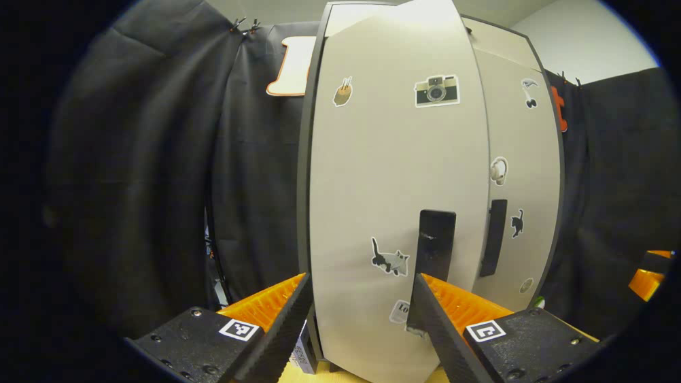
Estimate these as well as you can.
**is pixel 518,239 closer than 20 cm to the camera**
nope

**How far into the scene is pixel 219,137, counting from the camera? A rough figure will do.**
64 cm

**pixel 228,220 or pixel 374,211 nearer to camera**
pixel 374,211

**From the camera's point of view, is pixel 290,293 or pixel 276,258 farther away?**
pixel 276,258

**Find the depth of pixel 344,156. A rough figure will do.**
28 cm

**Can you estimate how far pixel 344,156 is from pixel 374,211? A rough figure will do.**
9 cm

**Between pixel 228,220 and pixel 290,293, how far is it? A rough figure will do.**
64 cm

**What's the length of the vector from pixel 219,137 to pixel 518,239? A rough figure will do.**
85 cm

